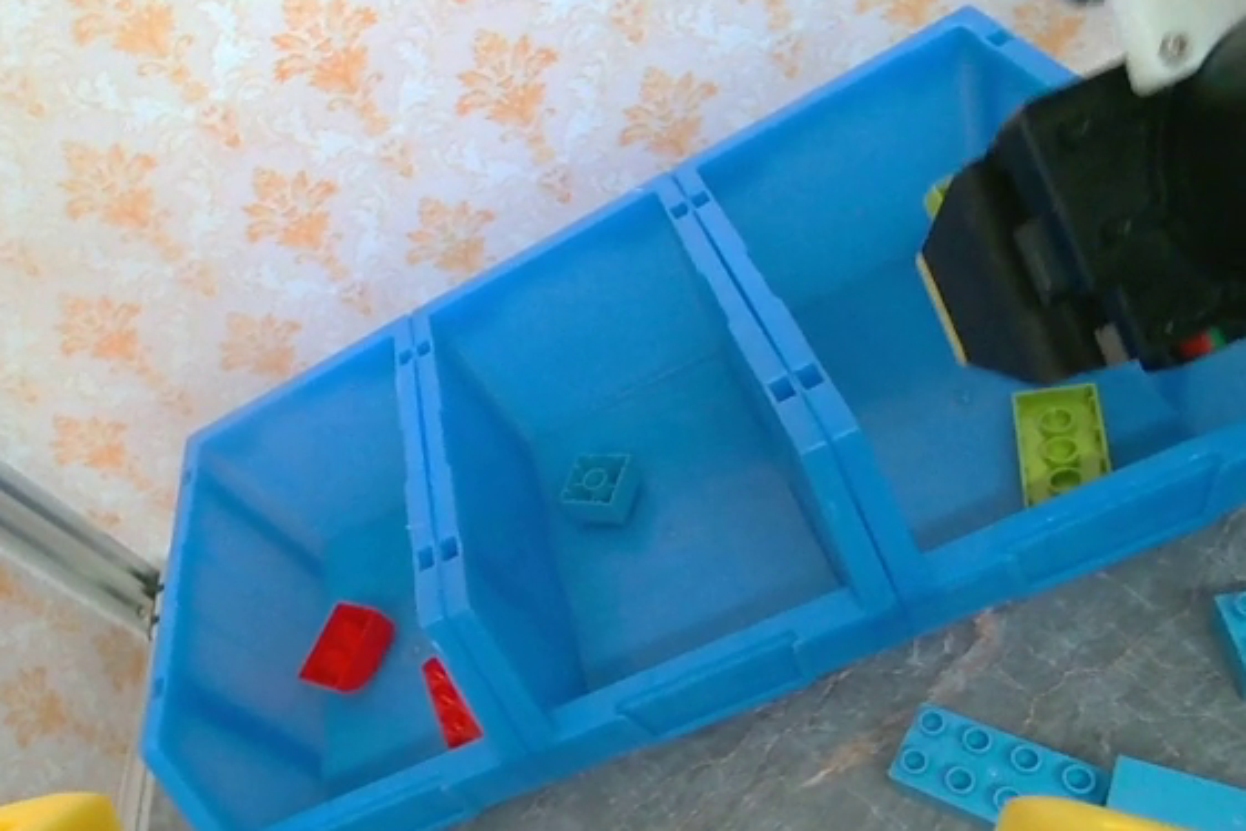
Q: Excluding the object nearer the left edge of the view, which one remains, the light blue brick located at (599, 486) or the lime brick located at (1060, 439)?
A: the lime brick
Q: If a laser dot intended for the light blue brick located at (599, 486) fell on the lime brick located at (1060, 439), would the dot be off to the left or right of where it should be?
A: right
